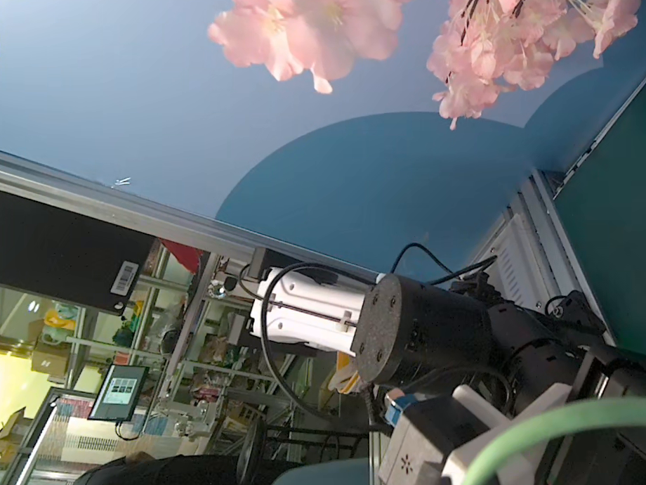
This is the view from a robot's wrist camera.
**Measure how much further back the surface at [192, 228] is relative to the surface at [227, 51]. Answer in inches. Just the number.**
22.6

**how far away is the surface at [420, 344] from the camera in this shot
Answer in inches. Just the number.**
9.0

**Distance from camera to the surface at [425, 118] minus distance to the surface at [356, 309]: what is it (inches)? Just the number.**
9.2

